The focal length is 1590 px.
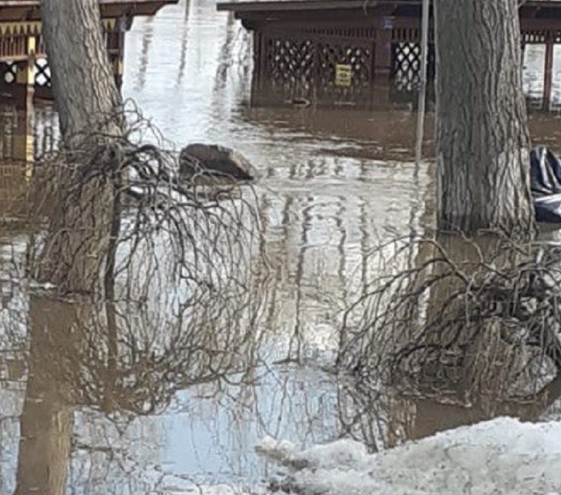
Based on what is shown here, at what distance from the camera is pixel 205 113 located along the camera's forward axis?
18298mm

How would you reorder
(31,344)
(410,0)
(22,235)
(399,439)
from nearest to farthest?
(399,439)
(31,344)
(22,235)
(410,0)

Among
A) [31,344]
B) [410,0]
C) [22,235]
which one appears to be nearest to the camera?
[31,344]

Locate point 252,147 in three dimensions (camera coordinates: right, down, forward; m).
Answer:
(-0.28, -1.00, 15.77)

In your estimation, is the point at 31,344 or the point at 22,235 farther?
the point at 22,235

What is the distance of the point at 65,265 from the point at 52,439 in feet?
8.73

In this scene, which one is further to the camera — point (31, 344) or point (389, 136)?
point (389, 136)

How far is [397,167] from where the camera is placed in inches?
582

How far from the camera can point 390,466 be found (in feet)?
19.4

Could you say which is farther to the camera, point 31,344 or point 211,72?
point 211,72

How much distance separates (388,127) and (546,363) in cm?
1029

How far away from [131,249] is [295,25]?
44.8ft

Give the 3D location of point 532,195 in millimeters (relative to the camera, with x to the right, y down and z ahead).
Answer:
(1946, -401, 12400)

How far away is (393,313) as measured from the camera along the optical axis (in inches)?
295

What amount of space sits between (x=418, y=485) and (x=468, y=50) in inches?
209

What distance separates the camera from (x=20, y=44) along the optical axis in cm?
1621

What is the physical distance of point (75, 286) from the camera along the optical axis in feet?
29.5

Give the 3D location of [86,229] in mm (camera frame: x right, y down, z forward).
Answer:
(-1084, -99, 8871)

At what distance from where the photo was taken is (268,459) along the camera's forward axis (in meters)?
6.34

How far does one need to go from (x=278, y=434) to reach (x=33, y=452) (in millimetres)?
1046

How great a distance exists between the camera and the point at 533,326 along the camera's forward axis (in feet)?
24.0

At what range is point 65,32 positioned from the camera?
11.9m

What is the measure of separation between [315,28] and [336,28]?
0.94 ft
